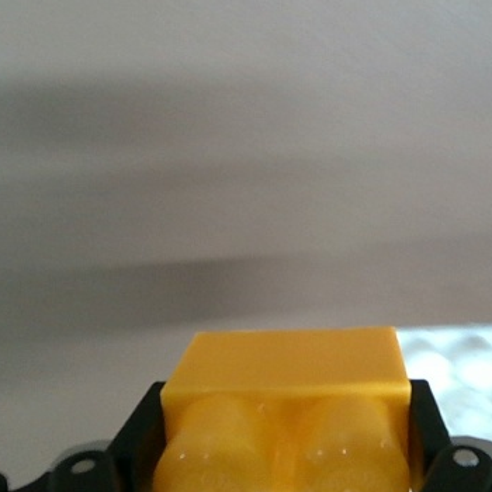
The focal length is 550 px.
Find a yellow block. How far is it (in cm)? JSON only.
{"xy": [286, 412], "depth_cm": 13.6}
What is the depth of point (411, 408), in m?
0.14
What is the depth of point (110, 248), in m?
0.26
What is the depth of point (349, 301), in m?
0.29
